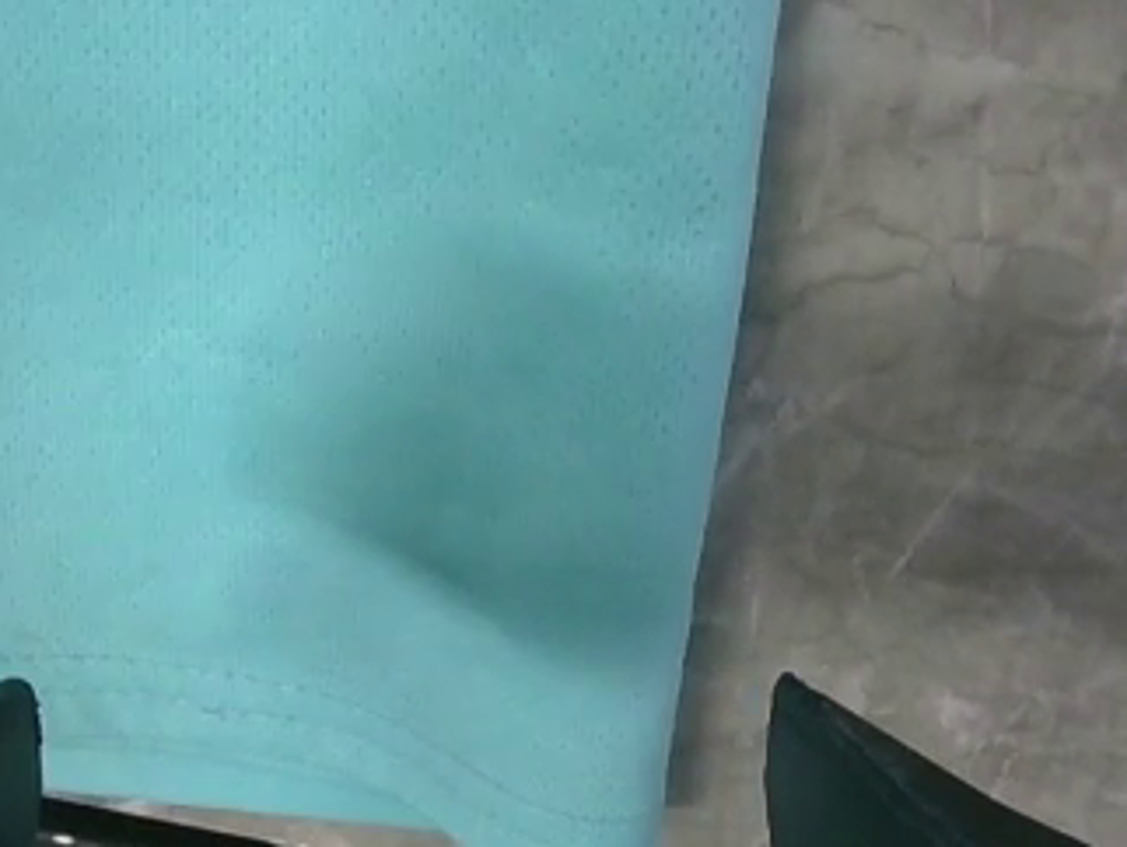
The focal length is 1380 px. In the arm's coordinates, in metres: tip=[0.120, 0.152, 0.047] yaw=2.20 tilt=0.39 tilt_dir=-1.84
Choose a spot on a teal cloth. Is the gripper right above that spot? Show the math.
Teal cloth: at (92, 204)
Where the gripper would land: (470, 550)
Error right in the picture ≈ -0.049 m
Error up in the picture ≈ 0.040 m
Picture right, in the arm's axes = (cos(yaw), sin(yaw)) = (cos(2.20), sin(2.20)) = (-0.589, 0.808)
Picture up, in the arm's axes = (-sin(yaw), cos(yaw)) = (-0.808, -0.589)
Move = error right · picture right + error up · picture up = -0.049 · (-0.589, 0.808) + 0.040 · (-0.808, -0.589) = (-0.003, -0.063) m
Goal = tip + move = (0.120, 0.152) + (-0.003, -0.063) = (0.117, 0.089) m
Length of the move = √((-0.003)² + (-0.063)²) = 0.063 m
Lined up (within 0.02 m)? 0.063 ≥ 0.02, so no
